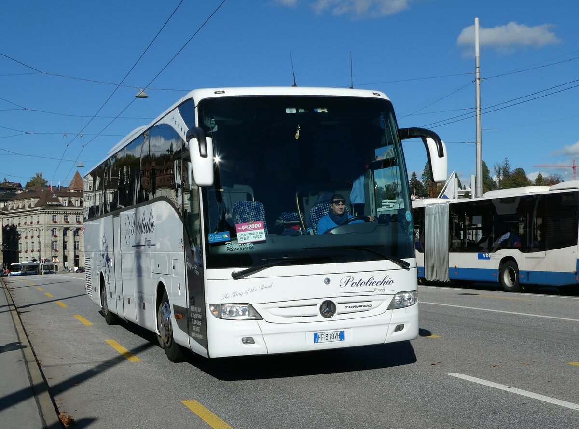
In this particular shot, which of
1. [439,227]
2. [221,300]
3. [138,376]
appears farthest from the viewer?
[439,227]

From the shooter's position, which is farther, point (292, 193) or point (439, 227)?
point (439, 227)

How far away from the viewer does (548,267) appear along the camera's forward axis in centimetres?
2022

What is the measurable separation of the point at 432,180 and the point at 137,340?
6.31 metres

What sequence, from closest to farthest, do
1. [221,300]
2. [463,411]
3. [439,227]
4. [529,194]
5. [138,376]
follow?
[463,411] < [221,300] < [138,376] < [529,194] < [439,227]

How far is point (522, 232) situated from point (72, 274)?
183ft

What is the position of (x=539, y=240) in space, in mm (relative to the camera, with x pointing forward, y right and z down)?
(20562, 7072, 723)

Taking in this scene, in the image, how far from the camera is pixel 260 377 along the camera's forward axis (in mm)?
8266

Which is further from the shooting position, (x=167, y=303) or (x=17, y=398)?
(x=167, y=303)

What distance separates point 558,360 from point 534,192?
1279 cm

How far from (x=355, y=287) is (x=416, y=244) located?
1953 centimetres

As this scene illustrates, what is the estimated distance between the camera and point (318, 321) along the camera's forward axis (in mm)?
7578

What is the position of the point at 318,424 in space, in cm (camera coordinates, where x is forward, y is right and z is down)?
(601, 24, 173)

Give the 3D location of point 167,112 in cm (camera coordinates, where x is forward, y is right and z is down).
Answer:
(938, -157, -132)

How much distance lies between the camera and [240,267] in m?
7.42

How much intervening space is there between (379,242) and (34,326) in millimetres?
9940

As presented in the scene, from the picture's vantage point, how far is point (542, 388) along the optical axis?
7.15 metres

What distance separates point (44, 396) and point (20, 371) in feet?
5.61

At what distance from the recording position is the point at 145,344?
458 inches

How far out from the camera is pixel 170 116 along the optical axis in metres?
9.10

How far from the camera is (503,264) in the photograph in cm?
2228

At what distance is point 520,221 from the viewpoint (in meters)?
21.3

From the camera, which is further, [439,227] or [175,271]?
[439,227]
